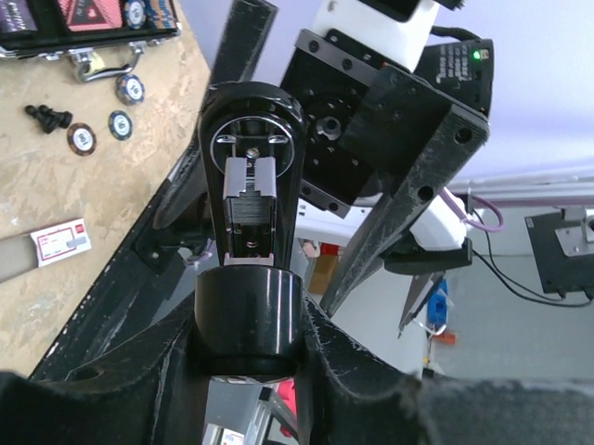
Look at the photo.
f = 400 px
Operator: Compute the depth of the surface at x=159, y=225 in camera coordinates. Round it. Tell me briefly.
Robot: I'd say 8in.
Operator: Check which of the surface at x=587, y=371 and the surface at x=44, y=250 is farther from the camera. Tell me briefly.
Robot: Farther: the surface at x=587, y=371
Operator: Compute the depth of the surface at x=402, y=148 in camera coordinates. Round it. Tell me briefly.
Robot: Close to 9in.
